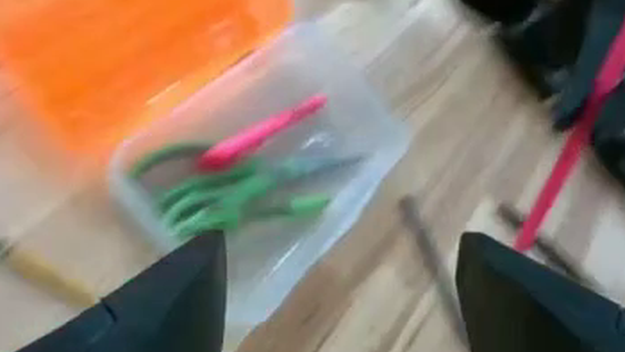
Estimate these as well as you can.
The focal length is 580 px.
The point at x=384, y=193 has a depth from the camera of 47.8 cm.
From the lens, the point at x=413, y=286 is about 45.7 cm away.
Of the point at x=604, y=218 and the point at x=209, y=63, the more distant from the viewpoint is the point at x=604, y=218.
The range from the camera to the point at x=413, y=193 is 49.6 cm.
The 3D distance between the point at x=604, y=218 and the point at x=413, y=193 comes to 28.4 cm.
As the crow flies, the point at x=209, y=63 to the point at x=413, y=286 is 23.1 cm.
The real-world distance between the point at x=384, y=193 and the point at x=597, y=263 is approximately 28.0 cm.
